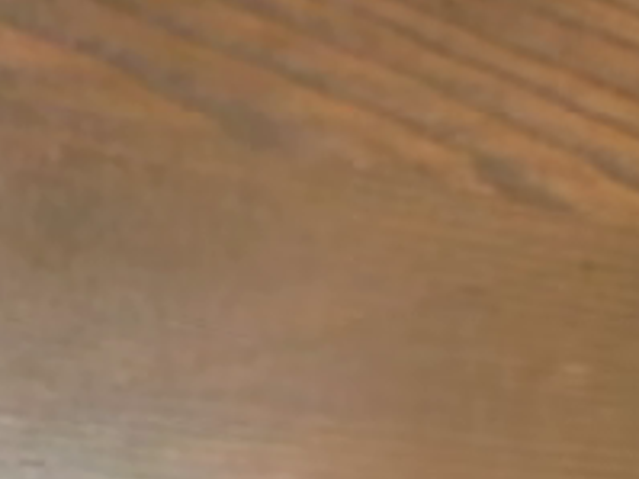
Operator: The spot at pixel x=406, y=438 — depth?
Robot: 33.4 cm
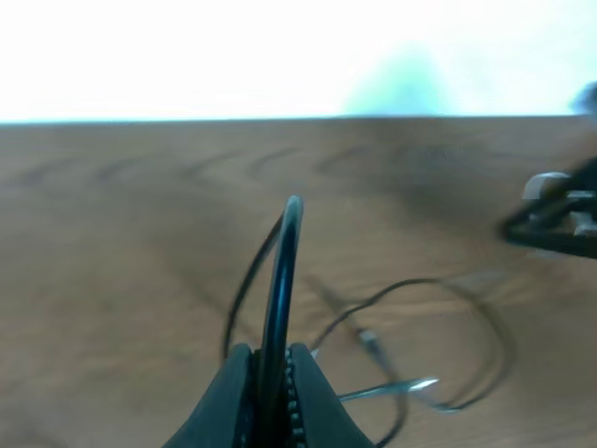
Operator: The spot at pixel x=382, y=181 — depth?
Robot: 62.3 cm
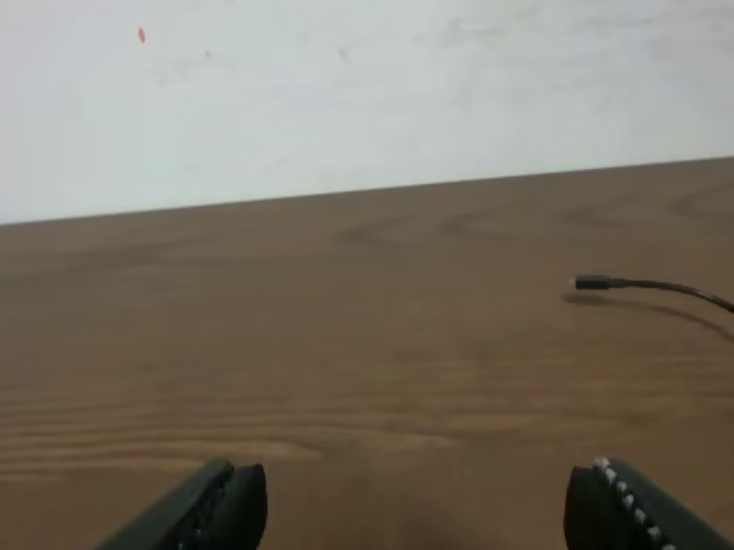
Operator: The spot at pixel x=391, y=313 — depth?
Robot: 42.9 cm
